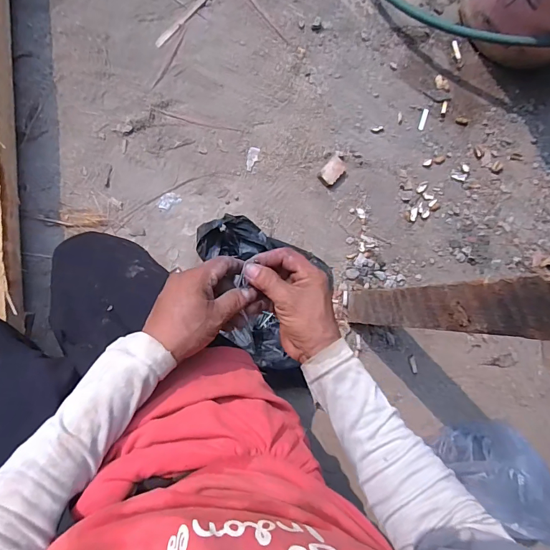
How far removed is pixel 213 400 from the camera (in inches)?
16.14

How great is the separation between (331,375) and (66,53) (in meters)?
0.691

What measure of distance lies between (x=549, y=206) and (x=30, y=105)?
98.8 cm

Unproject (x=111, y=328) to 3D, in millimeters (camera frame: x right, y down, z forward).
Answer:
(-203, 66, 468)

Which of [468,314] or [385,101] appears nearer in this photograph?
[468,314]

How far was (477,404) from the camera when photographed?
79.6 centimetres

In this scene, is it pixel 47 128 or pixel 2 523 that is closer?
pixel 2 523

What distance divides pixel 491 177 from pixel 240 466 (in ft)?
2.441

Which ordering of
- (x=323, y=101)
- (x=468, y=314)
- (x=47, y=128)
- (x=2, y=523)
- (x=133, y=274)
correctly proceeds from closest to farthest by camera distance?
(x=2, y=523) < (x=468, y=314) < (x=133, y=274) < (x=47, y=128) < (x=323, y=101)

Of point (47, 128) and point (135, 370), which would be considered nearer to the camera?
point (135, 370)

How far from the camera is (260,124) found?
2.386 feet

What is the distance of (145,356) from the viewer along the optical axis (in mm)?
359

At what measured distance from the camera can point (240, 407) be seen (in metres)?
0.411

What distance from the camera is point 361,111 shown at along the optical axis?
0.769 meters

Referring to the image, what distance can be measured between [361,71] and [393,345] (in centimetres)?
53.2

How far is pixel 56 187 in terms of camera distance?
2.104ft

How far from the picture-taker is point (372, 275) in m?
0.769

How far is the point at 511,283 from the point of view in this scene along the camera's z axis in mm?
389

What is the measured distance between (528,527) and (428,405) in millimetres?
220

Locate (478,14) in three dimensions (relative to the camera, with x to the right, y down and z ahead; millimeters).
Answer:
(376, -488, 761)

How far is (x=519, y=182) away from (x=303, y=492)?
76.3cm

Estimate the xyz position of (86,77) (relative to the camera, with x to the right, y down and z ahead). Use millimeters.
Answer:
(-336, -350, 656)

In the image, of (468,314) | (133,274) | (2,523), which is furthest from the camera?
(133,274)
